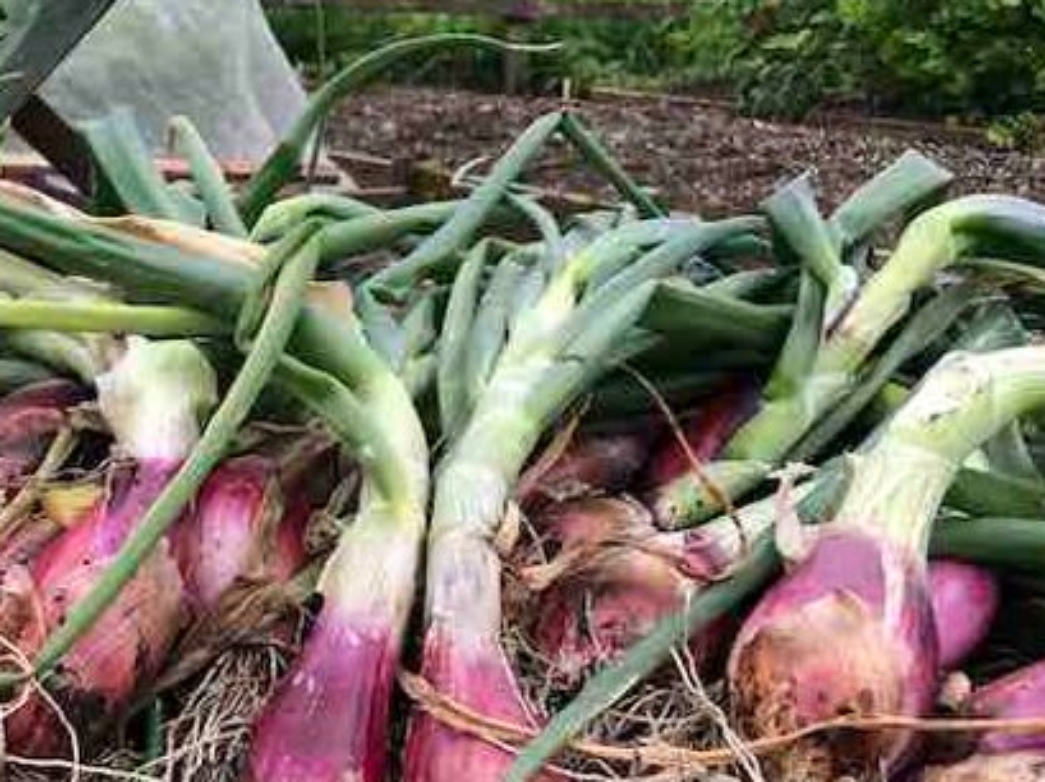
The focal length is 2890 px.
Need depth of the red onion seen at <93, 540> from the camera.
Depth: 110.0cm.
